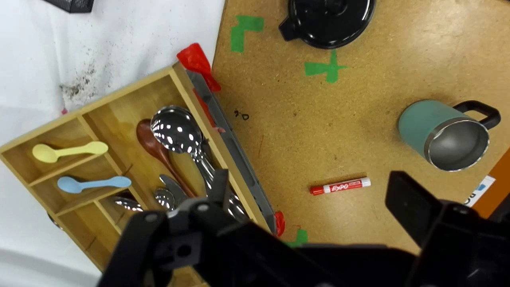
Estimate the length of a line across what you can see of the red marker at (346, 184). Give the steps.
Actual span ≈ 12.3 cm
Opposite edges: (309, 191), (370, 181)
Apparent span = sqrt((370 - 309)^2 + (191 - 181)^2) = 62 px
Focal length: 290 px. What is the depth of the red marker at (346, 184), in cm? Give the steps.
Depth = focal length * actual span / apparent span = 290 * 12.3 / 62 = 57.5 cm
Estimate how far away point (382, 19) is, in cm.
47.4
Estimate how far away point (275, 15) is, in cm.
47.4
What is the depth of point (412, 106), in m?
0.52
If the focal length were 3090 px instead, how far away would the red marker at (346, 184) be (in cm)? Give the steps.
Depth = focal length * actual span / apparent span = 3090 * 12.3 / 62 = 613.0 cm
